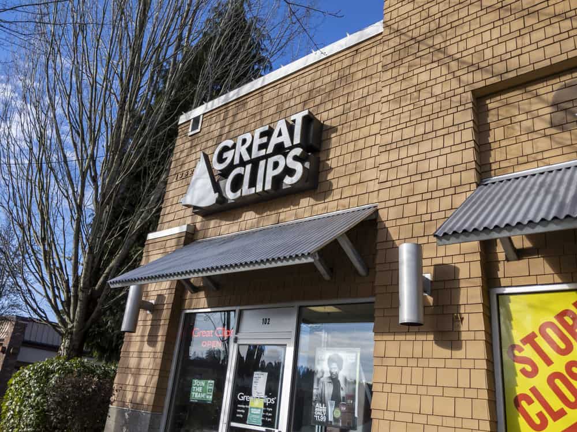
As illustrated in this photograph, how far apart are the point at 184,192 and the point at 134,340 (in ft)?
9.96

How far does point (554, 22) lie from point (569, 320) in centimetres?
334

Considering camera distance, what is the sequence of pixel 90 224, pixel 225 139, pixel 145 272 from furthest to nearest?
pixel 90 224, pixel 225 139, pixel 145 272

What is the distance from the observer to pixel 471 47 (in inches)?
228

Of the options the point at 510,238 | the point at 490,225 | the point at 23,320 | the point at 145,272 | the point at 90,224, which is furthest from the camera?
the point at 23,320

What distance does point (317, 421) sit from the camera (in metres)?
5.69

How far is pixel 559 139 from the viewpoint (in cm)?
486

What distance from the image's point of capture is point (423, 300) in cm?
497

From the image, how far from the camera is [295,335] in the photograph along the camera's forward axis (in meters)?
6.39

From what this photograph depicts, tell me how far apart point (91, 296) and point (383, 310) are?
8112 mm

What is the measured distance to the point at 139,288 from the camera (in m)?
8.36

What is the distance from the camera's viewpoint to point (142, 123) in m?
11.7

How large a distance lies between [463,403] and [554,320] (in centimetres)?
115

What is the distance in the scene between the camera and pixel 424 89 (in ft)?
20.0

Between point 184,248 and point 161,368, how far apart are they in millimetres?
2130

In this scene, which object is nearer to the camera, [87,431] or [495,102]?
[495,102]

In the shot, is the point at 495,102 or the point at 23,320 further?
the point at 23,320

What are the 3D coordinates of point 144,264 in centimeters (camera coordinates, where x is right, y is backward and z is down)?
(-294, -938, 99)

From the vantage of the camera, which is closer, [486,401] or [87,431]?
[486,401]

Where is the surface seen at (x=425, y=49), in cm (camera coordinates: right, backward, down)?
(188, -627, -228)

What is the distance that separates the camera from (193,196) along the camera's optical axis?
880cm

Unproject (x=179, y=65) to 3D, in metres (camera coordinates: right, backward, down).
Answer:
(-3.08, -12.91, -4.24)

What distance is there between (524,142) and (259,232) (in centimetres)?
403
